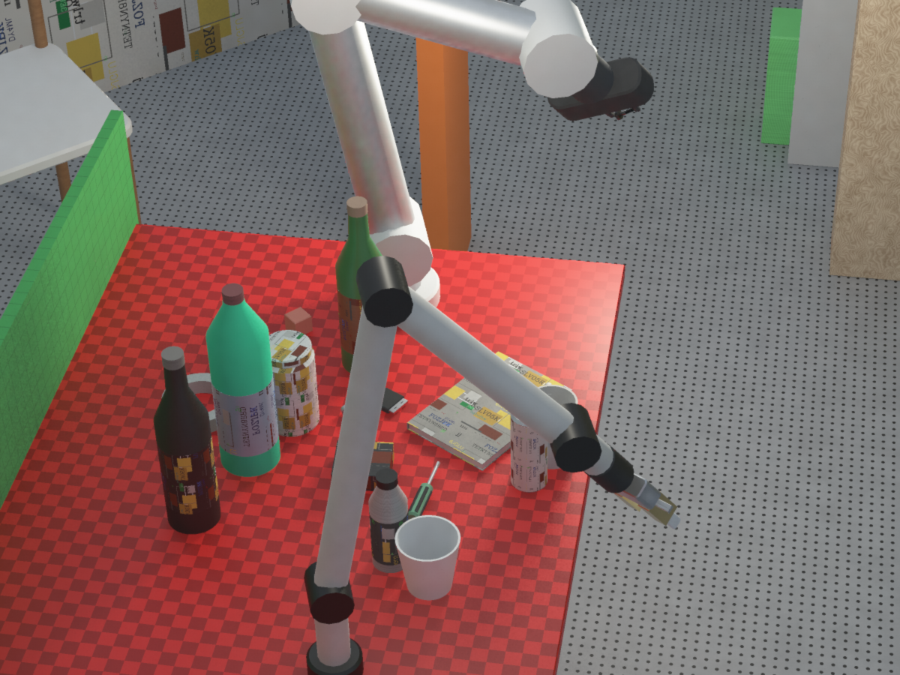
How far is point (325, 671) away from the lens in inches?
108.37

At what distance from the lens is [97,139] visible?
339.1cm

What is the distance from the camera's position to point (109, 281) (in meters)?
3.462

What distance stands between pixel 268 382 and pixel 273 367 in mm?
70

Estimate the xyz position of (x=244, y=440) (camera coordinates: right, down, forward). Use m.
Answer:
(-0.295, 0.148, 3.048)

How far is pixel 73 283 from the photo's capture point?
3287 mm

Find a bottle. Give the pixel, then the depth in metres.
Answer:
(185, 451), 2.905 metres

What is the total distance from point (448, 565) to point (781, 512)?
4.519ft

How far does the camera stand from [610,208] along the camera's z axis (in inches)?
191.01

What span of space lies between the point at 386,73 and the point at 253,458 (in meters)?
2.399

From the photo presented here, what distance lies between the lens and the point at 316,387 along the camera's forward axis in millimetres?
3141

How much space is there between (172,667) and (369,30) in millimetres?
2944

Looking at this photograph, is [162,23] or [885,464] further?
[162,23]

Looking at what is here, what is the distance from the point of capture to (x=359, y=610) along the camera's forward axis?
2.882 m

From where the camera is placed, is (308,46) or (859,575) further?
(308,46)

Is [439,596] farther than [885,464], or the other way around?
[885,464]

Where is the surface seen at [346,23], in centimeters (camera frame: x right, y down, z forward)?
(-14.6, -44.5, 301.3)

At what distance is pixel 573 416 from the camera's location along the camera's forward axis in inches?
98.11
